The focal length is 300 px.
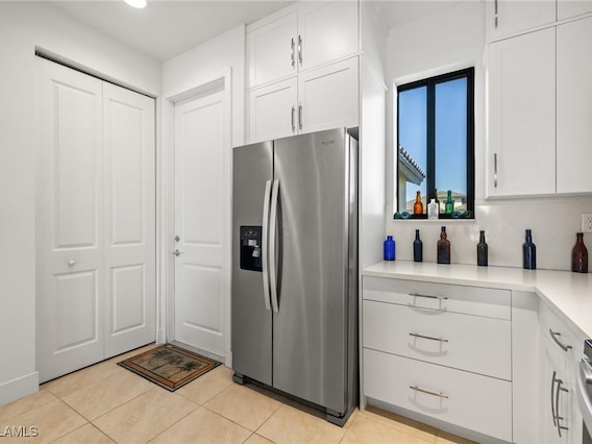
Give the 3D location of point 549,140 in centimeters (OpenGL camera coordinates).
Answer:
(140, 45, -163)

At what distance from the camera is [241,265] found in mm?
2112

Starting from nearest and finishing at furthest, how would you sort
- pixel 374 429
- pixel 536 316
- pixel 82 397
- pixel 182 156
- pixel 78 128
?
pixel 536 316
pixel 374 429
pixel 82 397
pixel 78 128
pixel 182 156

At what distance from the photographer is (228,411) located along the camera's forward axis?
6.11 ft

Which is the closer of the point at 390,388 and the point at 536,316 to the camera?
the point at 536,316

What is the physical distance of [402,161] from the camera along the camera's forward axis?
2430mm

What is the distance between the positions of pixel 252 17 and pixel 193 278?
2.25 m

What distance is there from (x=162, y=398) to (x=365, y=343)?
1398 millimetres

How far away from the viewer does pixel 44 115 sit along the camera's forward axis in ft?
7.26

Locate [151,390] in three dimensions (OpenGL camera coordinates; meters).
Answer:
(-1.01, -1.17, -2.10)

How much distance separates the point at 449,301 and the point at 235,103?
209 cm

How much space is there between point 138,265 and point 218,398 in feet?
4.77

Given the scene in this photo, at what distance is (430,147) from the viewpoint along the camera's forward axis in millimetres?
2359

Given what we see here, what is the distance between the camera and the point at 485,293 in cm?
149

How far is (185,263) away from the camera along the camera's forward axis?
2856 millimetres

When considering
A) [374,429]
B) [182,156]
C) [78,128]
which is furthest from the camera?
[182,156]

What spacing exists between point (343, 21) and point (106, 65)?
6.51 ft

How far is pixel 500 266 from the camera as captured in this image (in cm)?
200

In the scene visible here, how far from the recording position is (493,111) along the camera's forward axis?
69.9 inches

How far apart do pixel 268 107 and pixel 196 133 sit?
87 cm

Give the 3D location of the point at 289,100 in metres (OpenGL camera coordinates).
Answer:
(-0.05, 0.88, -2.17)

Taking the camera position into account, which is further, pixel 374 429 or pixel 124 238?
pixel 124 238
